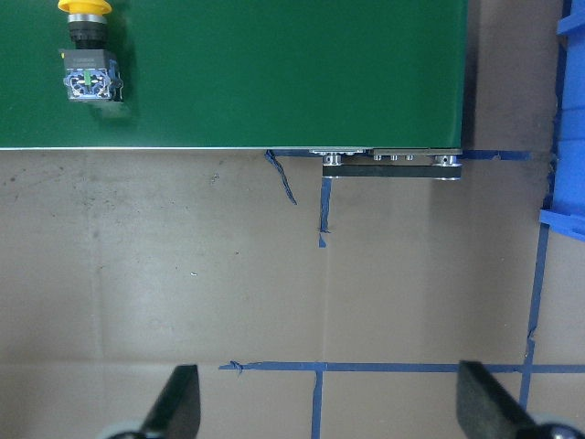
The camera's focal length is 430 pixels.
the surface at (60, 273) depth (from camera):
46.1cm.
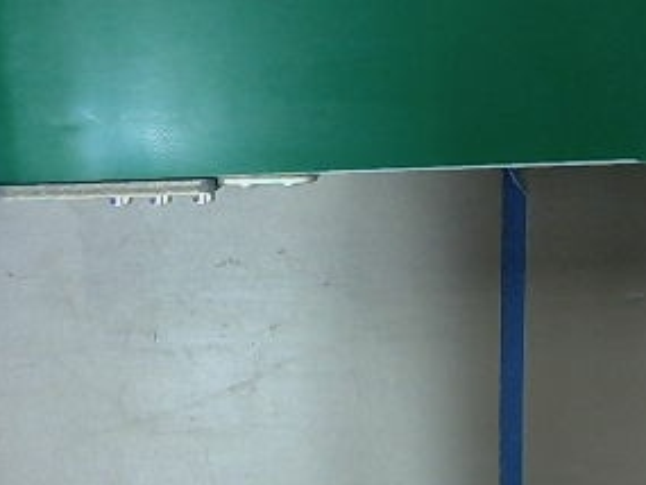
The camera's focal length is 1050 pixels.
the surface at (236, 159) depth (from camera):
36.0cm.
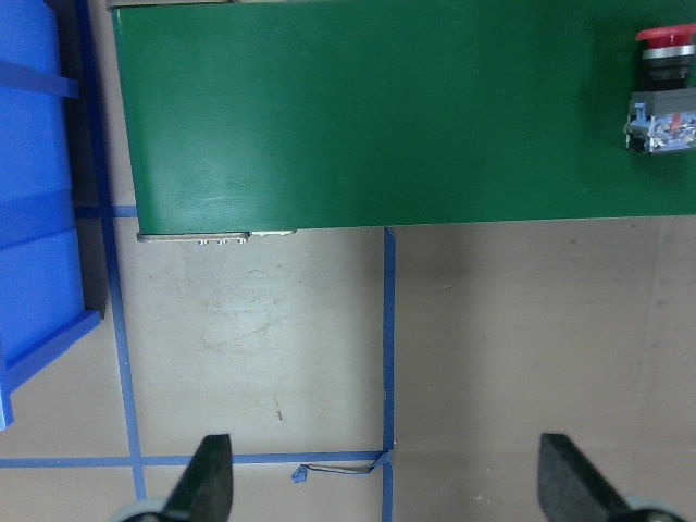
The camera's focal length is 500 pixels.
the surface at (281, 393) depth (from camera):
46.9cm.
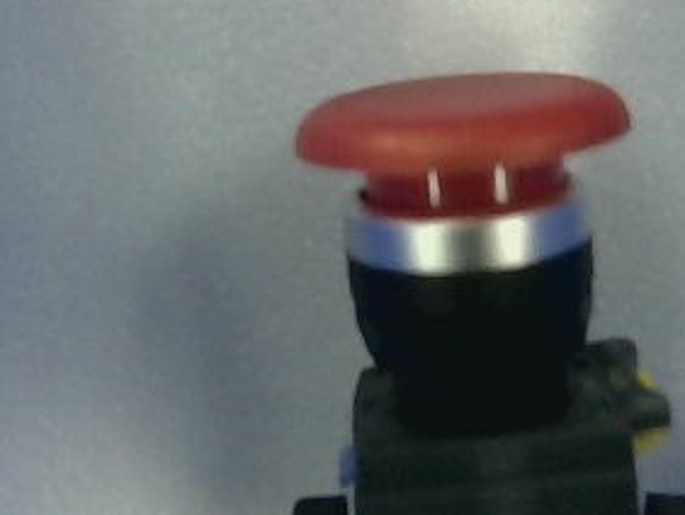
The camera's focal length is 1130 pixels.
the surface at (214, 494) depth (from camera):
16.9cm.
